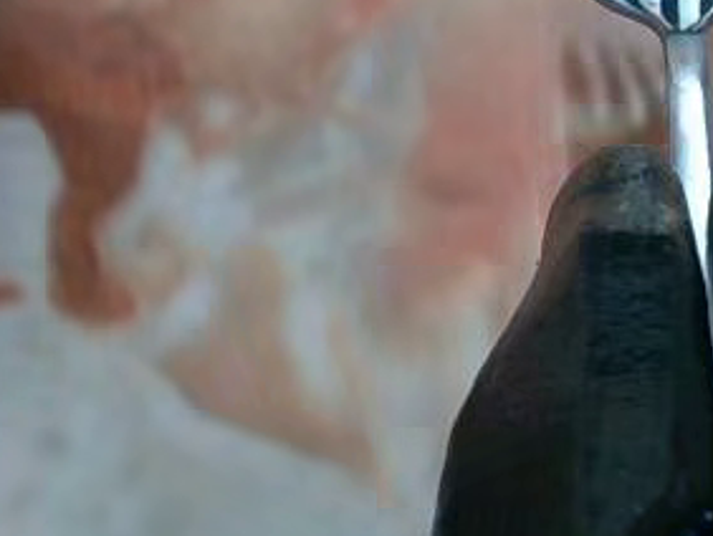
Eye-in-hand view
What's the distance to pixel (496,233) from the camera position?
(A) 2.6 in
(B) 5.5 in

B

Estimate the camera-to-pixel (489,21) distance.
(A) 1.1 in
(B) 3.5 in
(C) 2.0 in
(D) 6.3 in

D

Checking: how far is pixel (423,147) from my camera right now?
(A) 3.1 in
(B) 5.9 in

B

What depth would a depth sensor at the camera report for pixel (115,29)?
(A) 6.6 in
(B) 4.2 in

A

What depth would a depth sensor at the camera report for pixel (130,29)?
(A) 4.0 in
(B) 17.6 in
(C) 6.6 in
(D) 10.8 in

C

